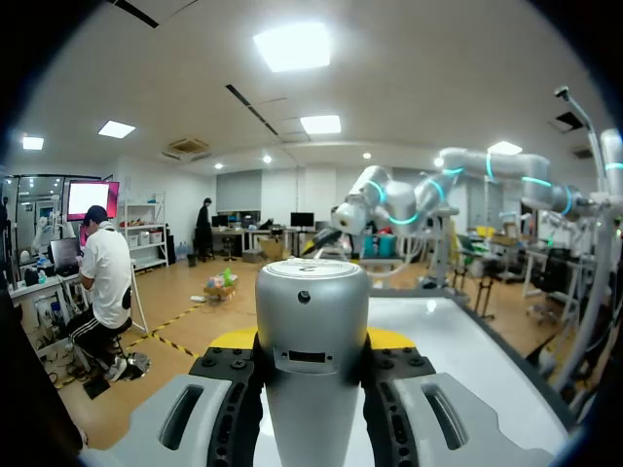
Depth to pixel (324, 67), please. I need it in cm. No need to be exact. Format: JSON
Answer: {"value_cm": 157}
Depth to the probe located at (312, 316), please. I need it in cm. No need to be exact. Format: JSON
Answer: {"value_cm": 7}
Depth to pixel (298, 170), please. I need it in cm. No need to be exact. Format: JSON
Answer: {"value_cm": 505}
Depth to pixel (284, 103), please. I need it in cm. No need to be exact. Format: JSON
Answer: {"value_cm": 233}
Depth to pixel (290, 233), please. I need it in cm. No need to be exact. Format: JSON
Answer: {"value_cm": 499}
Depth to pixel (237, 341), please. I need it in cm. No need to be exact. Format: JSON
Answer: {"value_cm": 8}
